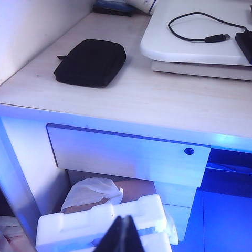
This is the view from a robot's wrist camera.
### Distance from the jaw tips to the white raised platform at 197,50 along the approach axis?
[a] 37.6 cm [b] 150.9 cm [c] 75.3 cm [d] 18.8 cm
[a]

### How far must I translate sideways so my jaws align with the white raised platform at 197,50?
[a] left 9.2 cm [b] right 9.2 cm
[b]

